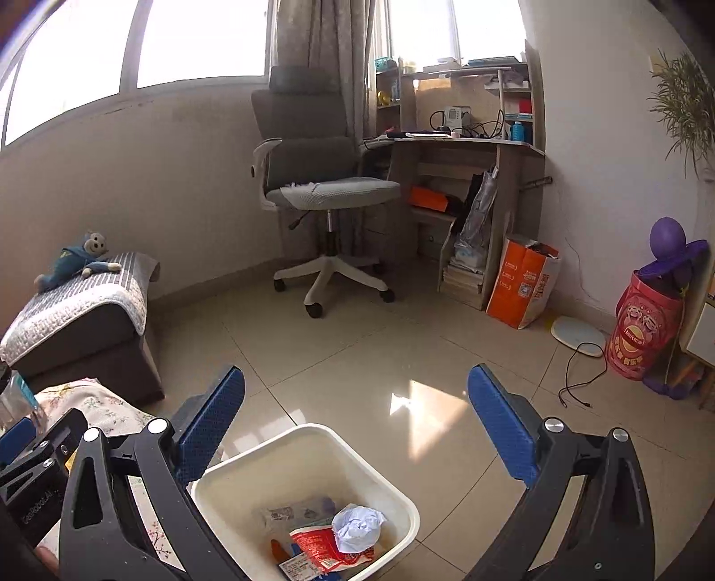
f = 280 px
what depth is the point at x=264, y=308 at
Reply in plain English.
Somewhere near 117.1 centimetres.
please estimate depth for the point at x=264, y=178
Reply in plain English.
The depth is 109.7 centimetres.
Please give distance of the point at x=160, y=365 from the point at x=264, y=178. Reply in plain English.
They're about 88.6 centimetres apart.
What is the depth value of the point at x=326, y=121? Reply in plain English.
The point at x=326, y=121 sits about 117.0 centimetres away.
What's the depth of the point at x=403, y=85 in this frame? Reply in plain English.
Depth: 129.6 centimetres.
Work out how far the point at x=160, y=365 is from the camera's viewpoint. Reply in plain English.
Somewhere near 80.1 centimetres.
